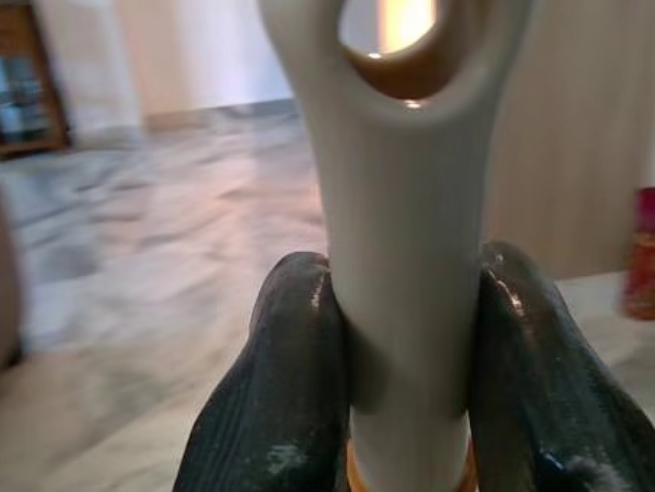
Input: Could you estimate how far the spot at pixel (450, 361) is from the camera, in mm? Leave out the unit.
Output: 81
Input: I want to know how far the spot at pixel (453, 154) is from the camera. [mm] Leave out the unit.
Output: 65
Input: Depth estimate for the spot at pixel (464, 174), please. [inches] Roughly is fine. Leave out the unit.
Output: 3
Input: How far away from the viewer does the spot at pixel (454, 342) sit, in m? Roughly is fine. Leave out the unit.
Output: 0.08
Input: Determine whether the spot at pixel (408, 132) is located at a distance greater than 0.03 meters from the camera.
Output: yes
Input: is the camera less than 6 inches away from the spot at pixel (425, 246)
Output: yes
